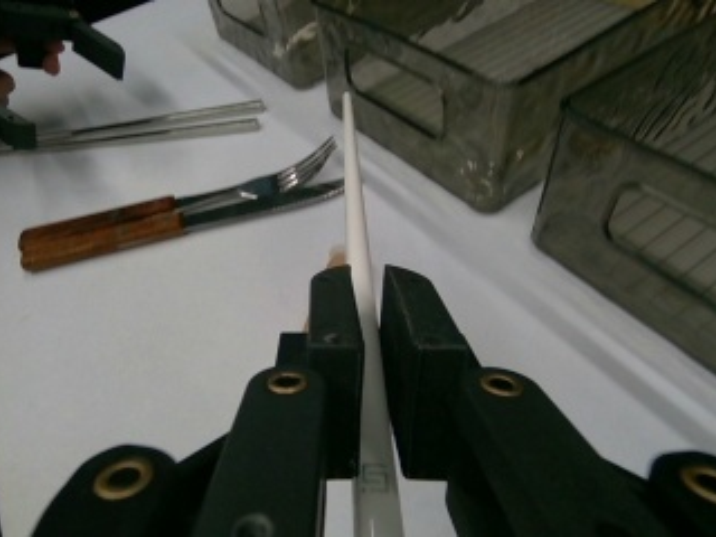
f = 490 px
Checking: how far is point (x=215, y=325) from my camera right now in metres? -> 0.235
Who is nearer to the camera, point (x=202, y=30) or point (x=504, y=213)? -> point (x=504, y=213)
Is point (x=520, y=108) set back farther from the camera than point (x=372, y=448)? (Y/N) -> Y.
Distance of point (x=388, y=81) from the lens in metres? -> 0.294
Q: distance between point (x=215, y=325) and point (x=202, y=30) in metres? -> 0.355
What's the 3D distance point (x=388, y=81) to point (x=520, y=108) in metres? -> 0.101
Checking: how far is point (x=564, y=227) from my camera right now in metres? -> 0.224
